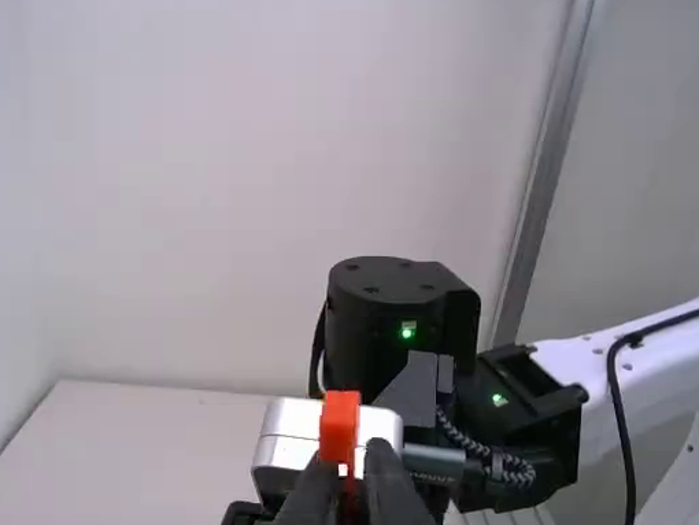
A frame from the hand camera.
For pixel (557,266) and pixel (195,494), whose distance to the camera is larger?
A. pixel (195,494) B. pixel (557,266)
B.
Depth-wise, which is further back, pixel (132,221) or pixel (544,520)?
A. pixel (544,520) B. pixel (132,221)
B.
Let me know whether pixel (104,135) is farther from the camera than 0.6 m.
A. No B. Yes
B.
